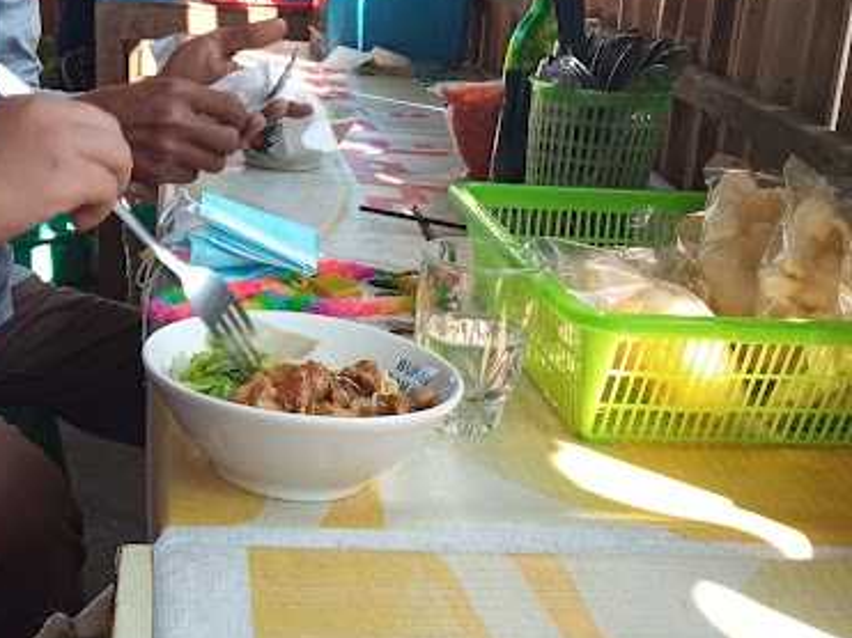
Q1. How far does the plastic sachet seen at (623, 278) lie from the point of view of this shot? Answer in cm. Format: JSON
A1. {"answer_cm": 113.0}

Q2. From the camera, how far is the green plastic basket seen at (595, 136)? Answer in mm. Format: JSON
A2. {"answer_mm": 1393}

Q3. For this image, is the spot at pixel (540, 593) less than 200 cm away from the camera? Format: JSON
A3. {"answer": true}

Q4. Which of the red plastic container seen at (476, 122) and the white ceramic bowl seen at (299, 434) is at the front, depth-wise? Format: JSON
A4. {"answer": "white ceramic bowl"}

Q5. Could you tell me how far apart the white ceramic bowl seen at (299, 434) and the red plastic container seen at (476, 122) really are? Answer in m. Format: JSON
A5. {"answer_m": 0.712}

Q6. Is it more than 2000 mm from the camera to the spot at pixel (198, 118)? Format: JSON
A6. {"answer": false}

